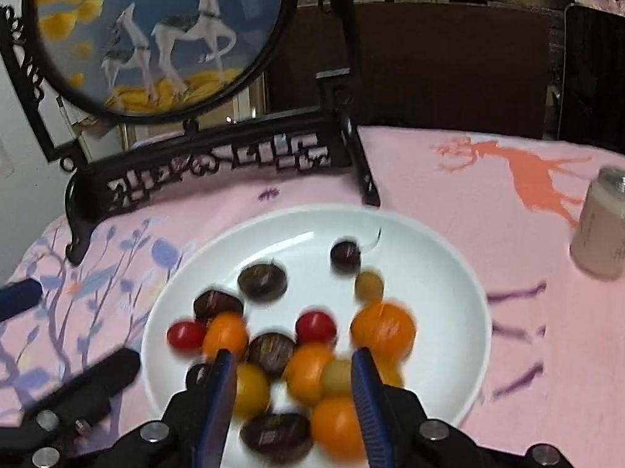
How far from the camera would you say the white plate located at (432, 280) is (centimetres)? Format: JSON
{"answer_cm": 29.2}
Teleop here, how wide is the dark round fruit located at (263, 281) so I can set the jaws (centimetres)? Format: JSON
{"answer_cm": 4.2}
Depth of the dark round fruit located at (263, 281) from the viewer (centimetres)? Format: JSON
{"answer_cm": 31.0}
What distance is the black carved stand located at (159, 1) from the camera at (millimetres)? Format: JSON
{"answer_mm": 307}
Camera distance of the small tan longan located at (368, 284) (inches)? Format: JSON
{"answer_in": 11.5}
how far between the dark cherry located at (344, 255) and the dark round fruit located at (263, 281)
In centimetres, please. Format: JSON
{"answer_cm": 7.0}
